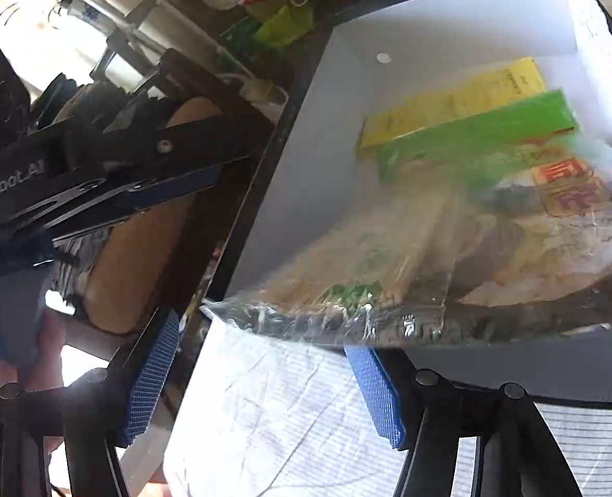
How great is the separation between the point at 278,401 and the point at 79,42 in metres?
1.494

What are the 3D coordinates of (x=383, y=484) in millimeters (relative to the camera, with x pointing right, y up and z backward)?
(65, -176, -188)

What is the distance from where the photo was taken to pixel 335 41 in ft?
1.000

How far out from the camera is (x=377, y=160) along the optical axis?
1.037 ft

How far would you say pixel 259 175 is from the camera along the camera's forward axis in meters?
0.251

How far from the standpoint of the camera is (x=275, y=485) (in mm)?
234

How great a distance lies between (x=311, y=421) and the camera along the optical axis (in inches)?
9.81

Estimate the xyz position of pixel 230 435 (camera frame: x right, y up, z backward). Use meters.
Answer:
(-0.072, -0.197, -0.289)

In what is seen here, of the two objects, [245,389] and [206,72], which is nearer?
[245,389]

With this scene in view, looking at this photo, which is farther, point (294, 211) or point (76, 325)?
point (76, 325)

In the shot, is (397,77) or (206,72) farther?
(206,72)

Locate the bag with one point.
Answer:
(501, 235)

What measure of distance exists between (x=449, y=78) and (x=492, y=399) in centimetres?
34.8

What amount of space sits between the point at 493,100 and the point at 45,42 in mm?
1580

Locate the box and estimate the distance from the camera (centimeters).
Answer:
(267, 173), 25.2 centimeters

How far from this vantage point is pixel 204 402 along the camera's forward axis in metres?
0.332

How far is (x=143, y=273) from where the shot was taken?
70.5cm

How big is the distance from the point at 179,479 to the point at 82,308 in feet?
1.859

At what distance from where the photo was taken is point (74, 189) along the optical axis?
0.067 meters
